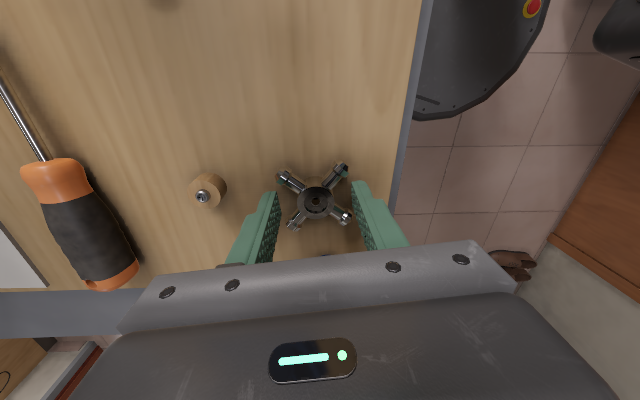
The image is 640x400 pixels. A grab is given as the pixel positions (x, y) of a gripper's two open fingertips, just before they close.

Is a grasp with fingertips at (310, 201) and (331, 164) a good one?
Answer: No

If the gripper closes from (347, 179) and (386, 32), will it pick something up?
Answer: No

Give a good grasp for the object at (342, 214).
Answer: [[270, 194], [354, 191]]

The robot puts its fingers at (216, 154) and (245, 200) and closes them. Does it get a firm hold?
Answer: No

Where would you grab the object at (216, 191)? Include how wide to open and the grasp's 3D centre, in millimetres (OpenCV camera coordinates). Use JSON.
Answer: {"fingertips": [[181, 167], [235, 207]], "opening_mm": 44, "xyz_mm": [-80, -8, 162]}

